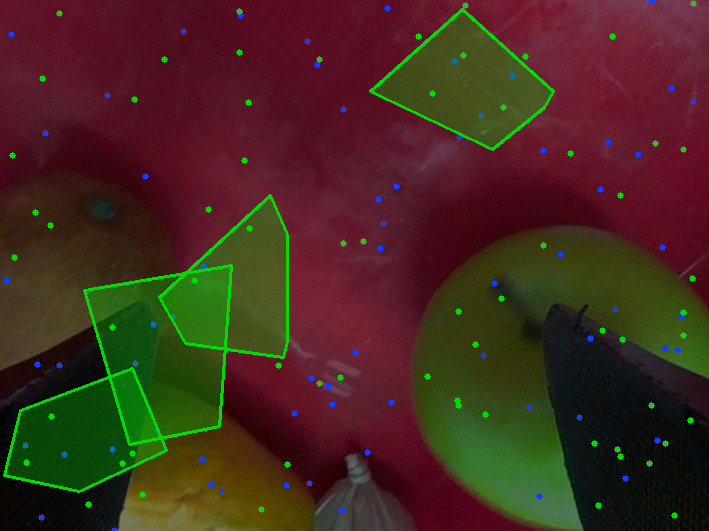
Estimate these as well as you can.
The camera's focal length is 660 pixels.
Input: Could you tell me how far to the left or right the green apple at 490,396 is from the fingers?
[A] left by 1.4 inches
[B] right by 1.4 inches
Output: B
